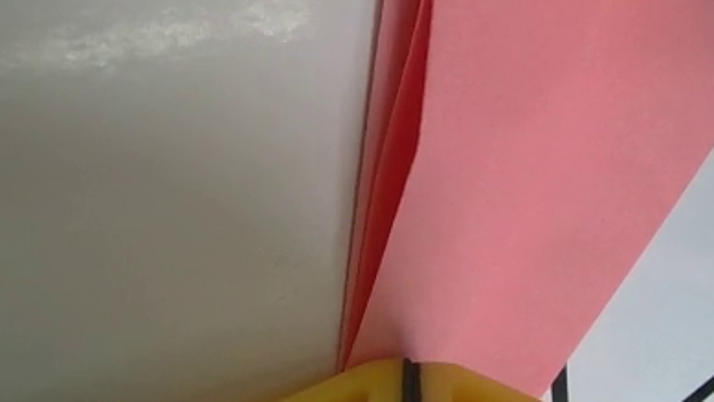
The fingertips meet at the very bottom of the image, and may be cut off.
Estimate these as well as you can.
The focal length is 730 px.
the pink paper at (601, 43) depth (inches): 4
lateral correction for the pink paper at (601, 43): right
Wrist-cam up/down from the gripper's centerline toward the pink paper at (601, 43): up
